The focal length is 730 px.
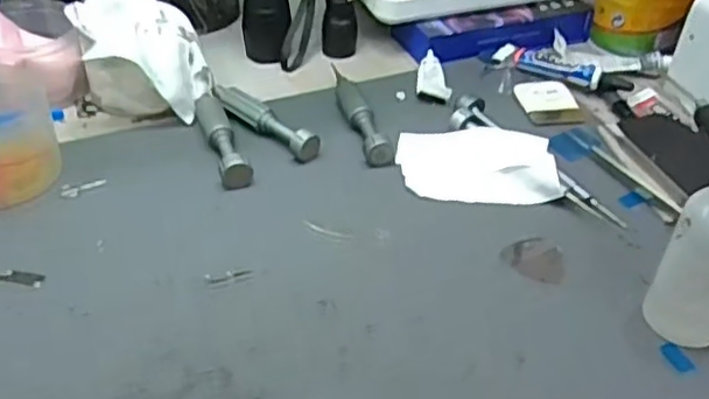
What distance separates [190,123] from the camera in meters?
0.436

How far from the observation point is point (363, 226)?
376mm

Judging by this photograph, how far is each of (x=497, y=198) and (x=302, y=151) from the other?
0.111 meters

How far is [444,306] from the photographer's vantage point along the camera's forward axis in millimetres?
337

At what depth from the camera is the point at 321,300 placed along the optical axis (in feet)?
1.104

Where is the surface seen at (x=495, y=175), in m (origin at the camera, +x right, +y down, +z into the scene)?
(0.078, -0.013, 0.408)

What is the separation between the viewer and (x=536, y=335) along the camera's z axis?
323 millimetres

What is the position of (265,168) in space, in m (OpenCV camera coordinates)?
(-0.050, -0.017, 0.407)

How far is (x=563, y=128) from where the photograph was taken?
18.01 inches

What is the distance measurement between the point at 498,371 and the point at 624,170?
0.558ft

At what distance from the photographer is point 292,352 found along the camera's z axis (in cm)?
31.2

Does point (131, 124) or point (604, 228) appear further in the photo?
point (131, 124)

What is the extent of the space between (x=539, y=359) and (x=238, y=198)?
17.3cm

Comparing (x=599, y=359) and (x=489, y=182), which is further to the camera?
(x=489, y=182)

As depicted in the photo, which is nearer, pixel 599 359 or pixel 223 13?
pixel 599 359

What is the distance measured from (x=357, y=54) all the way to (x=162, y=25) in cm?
15.6

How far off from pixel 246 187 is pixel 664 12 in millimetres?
330

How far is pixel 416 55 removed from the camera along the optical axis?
521 mm

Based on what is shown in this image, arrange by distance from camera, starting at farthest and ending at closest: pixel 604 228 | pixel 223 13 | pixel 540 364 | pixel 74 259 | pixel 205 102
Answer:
1. pixel 223 13
2. pixel 205 102
3. pixel 604 228
4. pixel 74 259
5. pixel 540 364

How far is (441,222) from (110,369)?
0.177m

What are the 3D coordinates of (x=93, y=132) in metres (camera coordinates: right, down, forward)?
(-0.156, -0.040, 0.436)

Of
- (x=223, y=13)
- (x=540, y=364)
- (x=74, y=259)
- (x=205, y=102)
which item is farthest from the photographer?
(x=223, y=13)

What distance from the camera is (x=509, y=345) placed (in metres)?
0.319
